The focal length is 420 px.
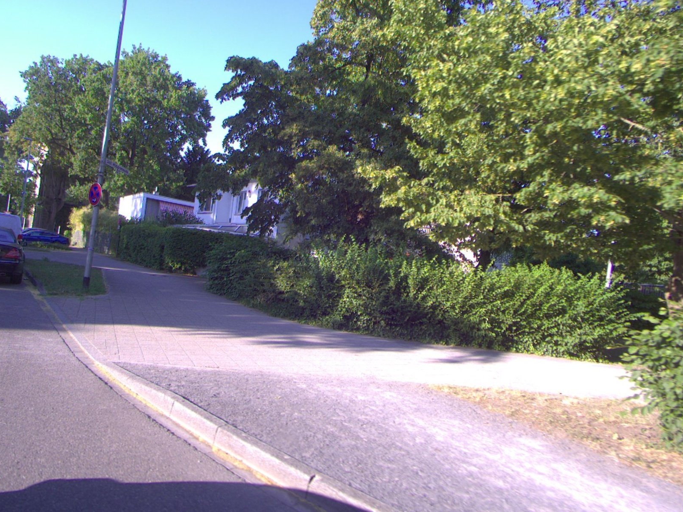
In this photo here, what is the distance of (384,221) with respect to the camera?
1253 centimetres

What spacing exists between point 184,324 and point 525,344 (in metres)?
7.82

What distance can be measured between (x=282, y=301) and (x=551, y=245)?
7733 millimetres

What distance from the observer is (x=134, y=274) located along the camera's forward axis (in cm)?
1842

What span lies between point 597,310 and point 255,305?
8760 mm

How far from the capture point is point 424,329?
10.2 metres

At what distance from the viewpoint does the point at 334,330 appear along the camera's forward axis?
1000cm

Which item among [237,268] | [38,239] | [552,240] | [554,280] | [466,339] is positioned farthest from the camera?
[38,239]

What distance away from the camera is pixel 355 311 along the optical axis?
1006 cm

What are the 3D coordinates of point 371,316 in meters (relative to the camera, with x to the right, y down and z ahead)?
(0.70, 1.40, 10.06)

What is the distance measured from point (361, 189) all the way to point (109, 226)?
29.9 m

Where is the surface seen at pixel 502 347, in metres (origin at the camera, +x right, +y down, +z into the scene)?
(3.72, 2.06, 9.93)

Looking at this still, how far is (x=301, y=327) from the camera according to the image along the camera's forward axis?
31.7 feet

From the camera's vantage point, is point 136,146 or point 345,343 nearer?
point 345,343

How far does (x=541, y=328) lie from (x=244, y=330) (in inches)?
277

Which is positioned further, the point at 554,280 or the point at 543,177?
the point at 554,280

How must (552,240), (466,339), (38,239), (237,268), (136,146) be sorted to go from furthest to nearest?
(136,146) > (38,239) > (237,268) > (466,339) > (552,240)

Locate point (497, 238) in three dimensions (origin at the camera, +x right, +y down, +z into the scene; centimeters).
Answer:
(215, -23, 595)

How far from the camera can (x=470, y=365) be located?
800 cm

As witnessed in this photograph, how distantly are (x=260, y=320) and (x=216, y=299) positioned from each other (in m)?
3.98

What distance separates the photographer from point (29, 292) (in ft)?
32.4

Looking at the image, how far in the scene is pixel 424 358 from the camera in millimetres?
8124

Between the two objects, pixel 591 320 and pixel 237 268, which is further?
pixel 237 268
